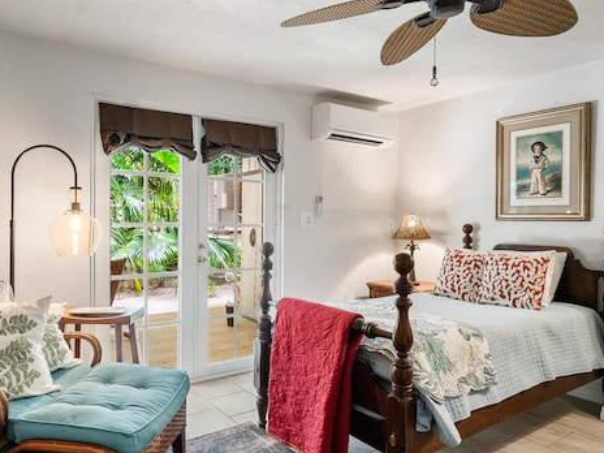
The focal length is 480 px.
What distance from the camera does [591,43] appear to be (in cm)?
305

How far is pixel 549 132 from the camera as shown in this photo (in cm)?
363

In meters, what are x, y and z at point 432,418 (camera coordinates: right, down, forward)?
(0.54, 0.81, 2.02)

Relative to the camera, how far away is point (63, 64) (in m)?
2.96

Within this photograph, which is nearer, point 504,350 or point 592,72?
point 504,350

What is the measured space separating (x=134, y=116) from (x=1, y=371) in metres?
1.93

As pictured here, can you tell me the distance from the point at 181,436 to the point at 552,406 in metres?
2.51

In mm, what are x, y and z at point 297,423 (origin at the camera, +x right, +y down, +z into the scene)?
(-25, 974, 2346)

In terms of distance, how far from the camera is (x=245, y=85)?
3756 mm

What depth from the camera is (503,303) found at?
3.20 m

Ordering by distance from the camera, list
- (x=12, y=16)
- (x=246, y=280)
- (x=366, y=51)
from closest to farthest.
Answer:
(x=12, y=16)
(x=366, y=51)
(x=246, y=280)

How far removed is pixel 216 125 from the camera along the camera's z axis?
11.8 ft

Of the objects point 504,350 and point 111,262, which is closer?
point 504,350

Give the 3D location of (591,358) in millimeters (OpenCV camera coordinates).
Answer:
(1782, 817, 3045)

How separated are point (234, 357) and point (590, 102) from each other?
320cm

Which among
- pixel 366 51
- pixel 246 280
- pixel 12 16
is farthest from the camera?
pixel 246 280

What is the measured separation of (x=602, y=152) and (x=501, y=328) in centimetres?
163

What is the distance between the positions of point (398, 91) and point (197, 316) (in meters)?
2.45

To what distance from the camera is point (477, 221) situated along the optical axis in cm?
408

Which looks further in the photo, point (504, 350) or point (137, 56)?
point (137, 56)

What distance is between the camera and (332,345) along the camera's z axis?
2202 millimetres

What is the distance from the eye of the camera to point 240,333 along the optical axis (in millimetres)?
3855

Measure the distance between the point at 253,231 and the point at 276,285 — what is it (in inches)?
19.8
